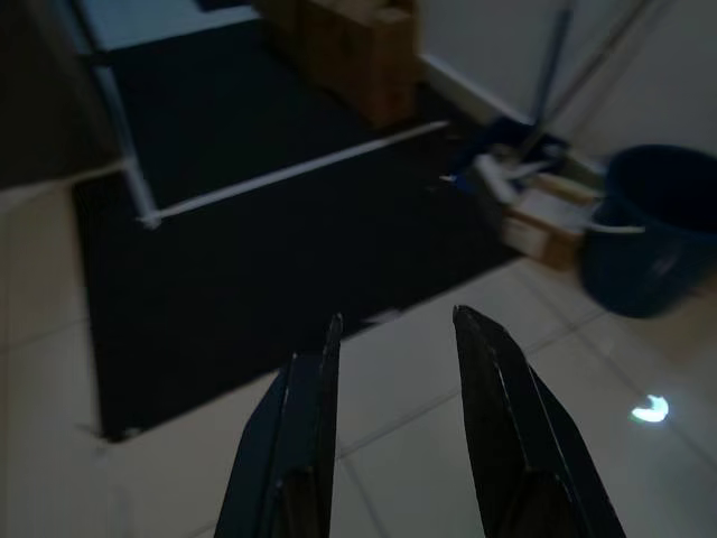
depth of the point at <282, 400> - 7.7 centimetres
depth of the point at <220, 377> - 86.6 centimetres
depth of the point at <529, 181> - 116.9 centimetres
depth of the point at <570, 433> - 7.2 centimetres
